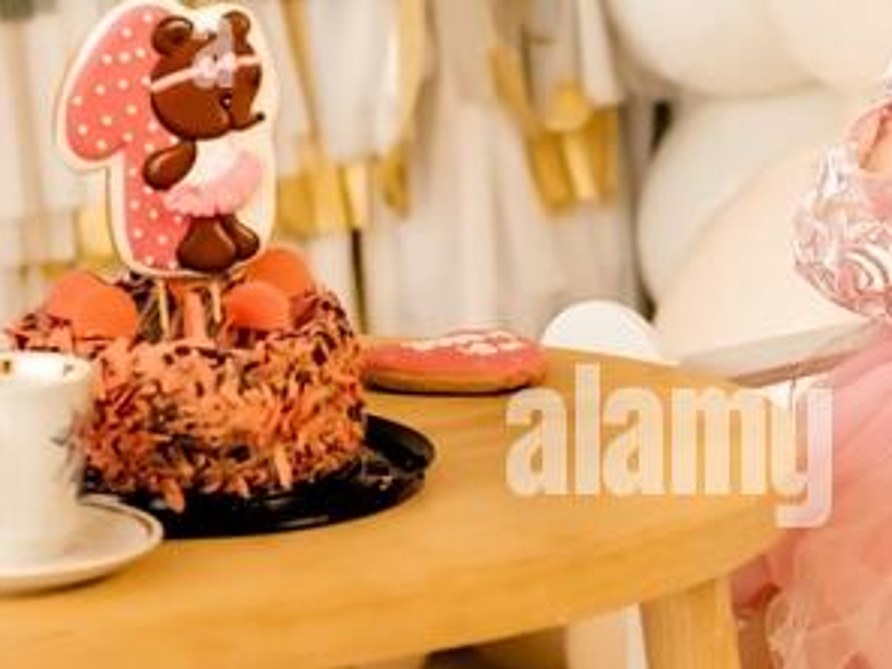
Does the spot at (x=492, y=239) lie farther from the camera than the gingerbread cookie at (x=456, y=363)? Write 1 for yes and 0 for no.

1

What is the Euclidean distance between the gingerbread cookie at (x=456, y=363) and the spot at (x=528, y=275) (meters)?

Around 1.15 m.

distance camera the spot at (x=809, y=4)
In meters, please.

Depth: 3.13 m.

